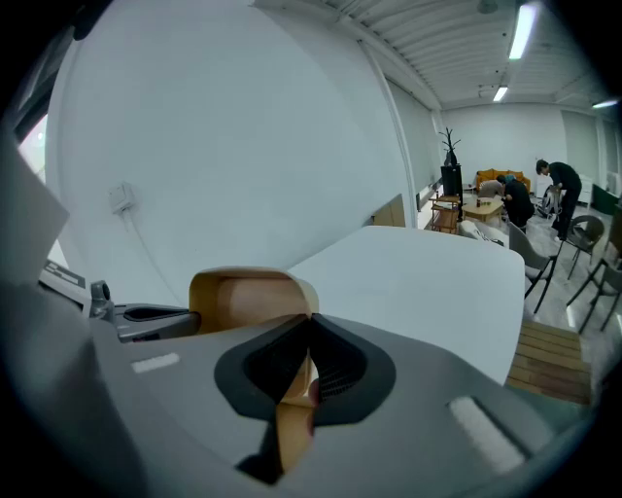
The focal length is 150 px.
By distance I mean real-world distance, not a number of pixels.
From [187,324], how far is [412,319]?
1.114 feet

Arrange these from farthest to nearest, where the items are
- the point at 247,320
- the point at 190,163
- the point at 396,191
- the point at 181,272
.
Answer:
the point at 396,191
the point at 181,272
the point at 190,163
the point at 247,320

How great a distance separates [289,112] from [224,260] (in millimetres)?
698

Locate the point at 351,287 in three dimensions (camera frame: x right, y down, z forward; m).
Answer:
(0.096, 0.111, 0.352)

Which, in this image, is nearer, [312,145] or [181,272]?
[181,272]

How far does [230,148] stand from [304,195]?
36.0 cm

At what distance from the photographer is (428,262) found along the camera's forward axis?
318 millimetres

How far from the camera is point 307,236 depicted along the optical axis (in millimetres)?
687

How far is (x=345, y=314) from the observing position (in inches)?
11.20

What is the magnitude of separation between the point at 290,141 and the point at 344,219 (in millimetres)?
486

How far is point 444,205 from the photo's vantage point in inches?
53.53

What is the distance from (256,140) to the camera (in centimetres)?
48.4

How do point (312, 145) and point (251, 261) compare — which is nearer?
point (251, 261)

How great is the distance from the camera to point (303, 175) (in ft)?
2.069

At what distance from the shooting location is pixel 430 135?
7.601 feet

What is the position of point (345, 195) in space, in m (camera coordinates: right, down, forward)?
(0.181, -0.267, 0.791)

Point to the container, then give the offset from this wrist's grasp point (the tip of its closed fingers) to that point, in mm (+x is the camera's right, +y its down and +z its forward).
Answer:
(248, 297), offset (-67, 8, 46)

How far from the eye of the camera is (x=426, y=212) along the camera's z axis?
84.75 inches
